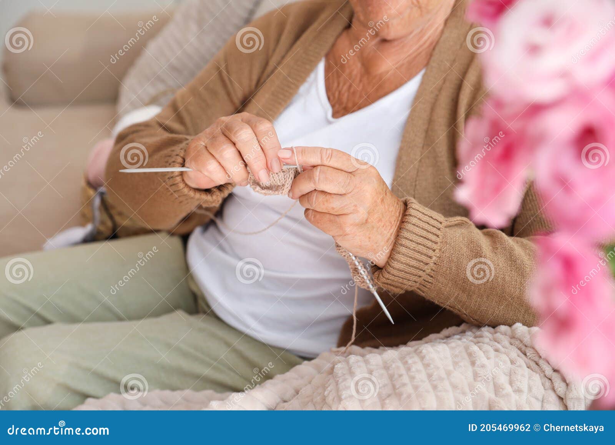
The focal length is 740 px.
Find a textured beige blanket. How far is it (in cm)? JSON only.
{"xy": [398, 379], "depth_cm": 65.5}
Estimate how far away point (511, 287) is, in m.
0.730
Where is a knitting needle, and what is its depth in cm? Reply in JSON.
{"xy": [172, 170], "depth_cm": 71.8}
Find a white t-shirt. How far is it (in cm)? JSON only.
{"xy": [293, 250], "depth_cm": 90.5}
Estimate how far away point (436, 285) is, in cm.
74.4
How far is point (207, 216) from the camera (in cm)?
103.4
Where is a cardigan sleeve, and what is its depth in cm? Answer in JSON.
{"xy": [178, 134], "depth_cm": 95.6}
